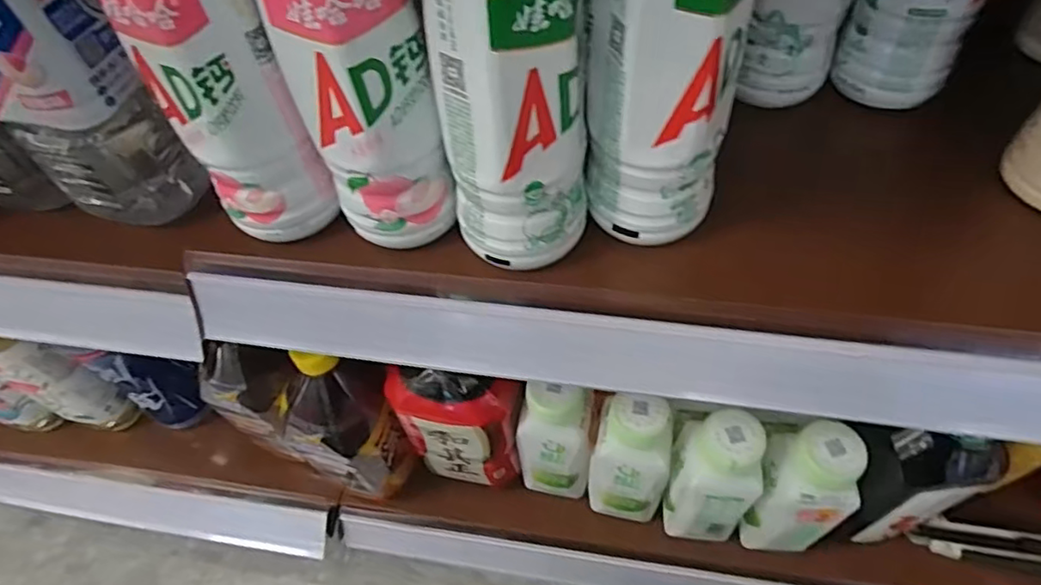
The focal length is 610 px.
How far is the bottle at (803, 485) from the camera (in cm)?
44.0
